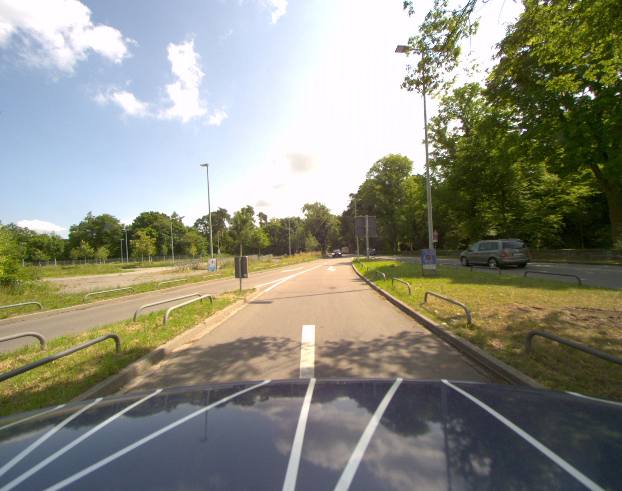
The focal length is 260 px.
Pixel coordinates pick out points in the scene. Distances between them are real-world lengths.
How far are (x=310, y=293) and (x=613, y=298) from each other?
27.0 ft

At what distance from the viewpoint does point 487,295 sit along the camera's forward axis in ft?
23.2

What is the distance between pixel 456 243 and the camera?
36001 mm

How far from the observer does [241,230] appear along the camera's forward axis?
2799cm

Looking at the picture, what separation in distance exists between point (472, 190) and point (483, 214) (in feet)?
9.60

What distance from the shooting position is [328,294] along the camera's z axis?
932cm

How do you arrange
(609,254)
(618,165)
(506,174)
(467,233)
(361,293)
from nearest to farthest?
(361,293), (618,165), (609,254), (506,174), (467,233)

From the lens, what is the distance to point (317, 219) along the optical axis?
204ft

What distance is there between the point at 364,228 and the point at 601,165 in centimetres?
1748

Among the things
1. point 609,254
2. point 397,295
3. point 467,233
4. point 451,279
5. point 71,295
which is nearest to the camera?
point 397,295

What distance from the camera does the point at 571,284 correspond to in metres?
9.17

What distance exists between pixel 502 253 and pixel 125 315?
16937 mm

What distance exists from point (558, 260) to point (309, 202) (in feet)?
213

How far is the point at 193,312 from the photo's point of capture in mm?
6415

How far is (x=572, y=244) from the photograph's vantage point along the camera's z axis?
1292 inches

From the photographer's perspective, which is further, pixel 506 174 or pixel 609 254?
pixel 506 174

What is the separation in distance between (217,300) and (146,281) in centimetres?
1224

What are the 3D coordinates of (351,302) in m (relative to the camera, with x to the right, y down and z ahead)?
(1.28, 1.79, 7.99)

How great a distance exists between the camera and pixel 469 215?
31934mm

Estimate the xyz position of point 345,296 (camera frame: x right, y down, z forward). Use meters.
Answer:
(1.21, 1.79, 8.91)

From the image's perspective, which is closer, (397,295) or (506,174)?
(397,295)

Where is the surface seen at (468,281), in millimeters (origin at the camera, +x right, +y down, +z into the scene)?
(5976, 1384, 9596)

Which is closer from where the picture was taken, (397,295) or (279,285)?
(397,295)
